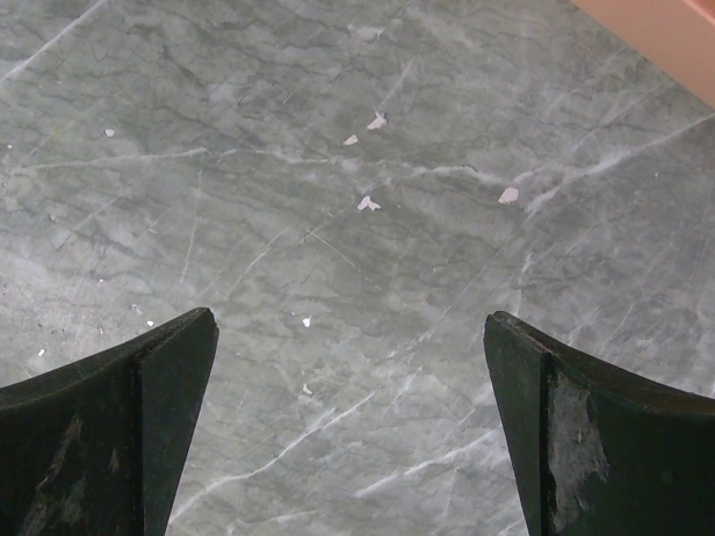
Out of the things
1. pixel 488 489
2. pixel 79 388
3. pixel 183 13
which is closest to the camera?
pixel 79 388

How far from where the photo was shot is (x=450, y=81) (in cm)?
22.8

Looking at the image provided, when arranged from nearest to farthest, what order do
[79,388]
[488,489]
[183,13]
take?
[79,388]
[183,13]
[488,489]

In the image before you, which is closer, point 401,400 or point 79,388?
point 79,388

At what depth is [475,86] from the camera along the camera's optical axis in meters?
0.228

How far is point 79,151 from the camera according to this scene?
223 mm

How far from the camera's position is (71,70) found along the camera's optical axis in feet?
0.721

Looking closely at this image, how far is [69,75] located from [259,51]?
92 mm

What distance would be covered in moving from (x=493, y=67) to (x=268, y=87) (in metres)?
0.114

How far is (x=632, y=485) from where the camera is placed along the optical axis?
0.232ft

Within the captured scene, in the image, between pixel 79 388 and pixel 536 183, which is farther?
pixel 536 183

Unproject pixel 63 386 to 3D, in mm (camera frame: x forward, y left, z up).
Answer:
(81, 52, -21)

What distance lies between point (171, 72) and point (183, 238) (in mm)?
81

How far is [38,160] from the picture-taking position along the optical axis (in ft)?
0.731

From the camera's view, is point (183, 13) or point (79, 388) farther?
point (183, 13)

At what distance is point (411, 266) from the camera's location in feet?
0.772

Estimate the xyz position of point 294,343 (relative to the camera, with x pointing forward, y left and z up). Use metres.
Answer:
(0.237, 0.033, -0.039)

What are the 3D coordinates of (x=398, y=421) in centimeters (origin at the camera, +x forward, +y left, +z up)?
(24.3, -2.2, -8.2)

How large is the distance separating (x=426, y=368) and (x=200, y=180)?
0.493ft

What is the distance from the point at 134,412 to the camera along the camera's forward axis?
0.096m

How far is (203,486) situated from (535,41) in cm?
28.8

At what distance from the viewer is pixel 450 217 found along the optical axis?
0.768 ft
